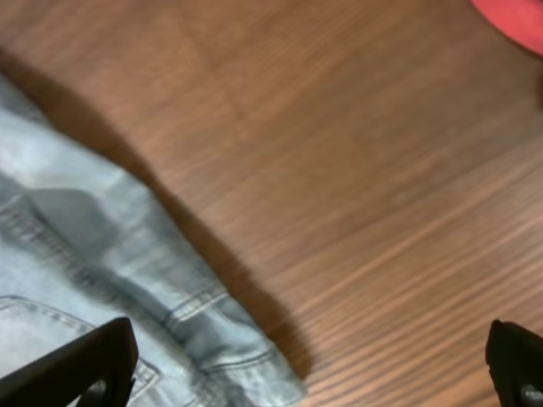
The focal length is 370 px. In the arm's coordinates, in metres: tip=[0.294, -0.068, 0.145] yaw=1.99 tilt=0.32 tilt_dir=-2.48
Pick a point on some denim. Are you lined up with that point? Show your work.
Denim: pixel (79, 258)
Where the gripper would land: (338, 226)
Gap right in the picture ~ -0.172 m
Gap up in the picture ~ -0.021 m
Picture right, in the arm's axes = (cos(yaw), sin(yaw)) = (cos(1.99), sin(1.99)) = (-0.407, 0.913)
Picture up, in the arm's axes = (-sin(yaw), cos(yaw)) = (-0.913, -0.407)
Move = gap right * picture right + gap up * picture up = -0.172 * (-0.407, 0.913) + (-0.021) * (-0.913, -0.407) = (0.089, -0.148) m
Target = tip + move = (0.294, -0.068) + (0.089, -0.148) = (0.383, -0.216) m
Distance to move = sqrt(0.089**2 + (-0.148)**2) = 0.173 m
Lined up (within 0.02 m)? 0.173 >= 0.02, so no
